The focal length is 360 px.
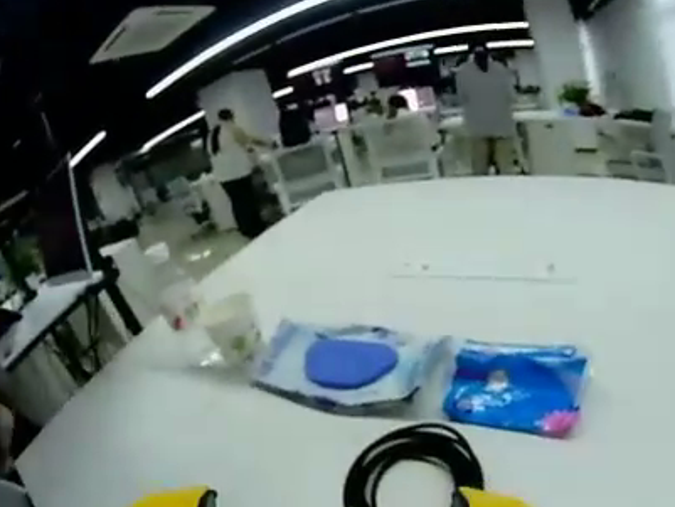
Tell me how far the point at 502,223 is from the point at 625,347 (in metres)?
0.399

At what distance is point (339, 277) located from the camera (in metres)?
0.613

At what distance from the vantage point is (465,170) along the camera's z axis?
3.284 metres

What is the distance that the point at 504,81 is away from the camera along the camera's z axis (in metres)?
2.216

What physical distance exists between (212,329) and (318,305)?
0.606ft

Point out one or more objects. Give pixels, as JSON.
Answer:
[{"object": "black cable coil", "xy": [418, 485]}]

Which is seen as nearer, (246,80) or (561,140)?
(561,140)

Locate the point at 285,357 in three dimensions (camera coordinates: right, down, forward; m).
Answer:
(-0.063, 0.126, 0.418)

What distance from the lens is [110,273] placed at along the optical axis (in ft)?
2.222

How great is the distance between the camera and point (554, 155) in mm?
2596

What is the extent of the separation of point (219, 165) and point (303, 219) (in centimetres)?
250.0

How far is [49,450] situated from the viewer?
360 mm

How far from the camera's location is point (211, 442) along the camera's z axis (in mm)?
327

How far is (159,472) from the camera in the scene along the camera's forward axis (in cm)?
29.7

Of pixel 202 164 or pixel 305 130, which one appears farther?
pixel 202 164

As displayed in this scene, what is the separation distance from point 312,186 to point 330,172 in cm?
17.6

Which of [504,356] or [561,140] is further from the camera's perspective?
[561,140]

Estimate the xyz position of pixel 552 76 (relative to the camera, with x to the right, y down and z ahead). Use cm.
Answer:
(310.2, -277.7, 412.2)
